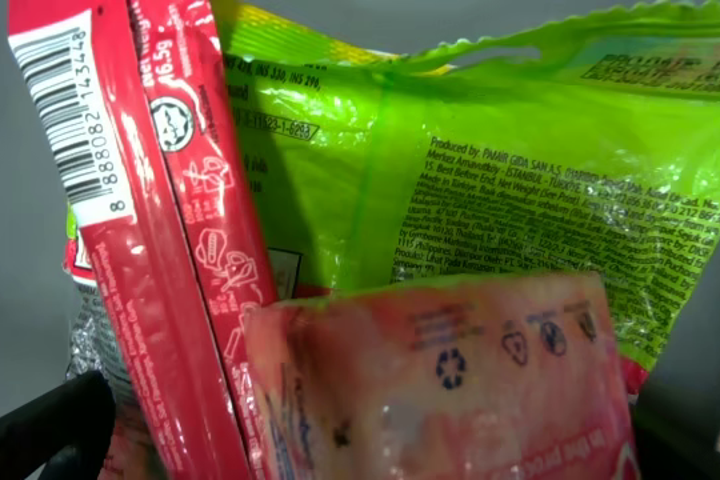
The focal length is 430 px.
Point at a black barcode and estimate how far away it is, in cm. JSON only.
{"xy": [43, 55], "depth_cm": 7.6}
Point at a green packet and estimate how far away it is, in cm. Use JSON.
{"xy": [559, 159], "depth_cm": 9.2}
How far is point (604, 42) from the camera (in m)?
0.093
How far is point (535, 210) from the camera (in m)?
0.094
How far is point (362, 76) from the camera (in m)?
0.095
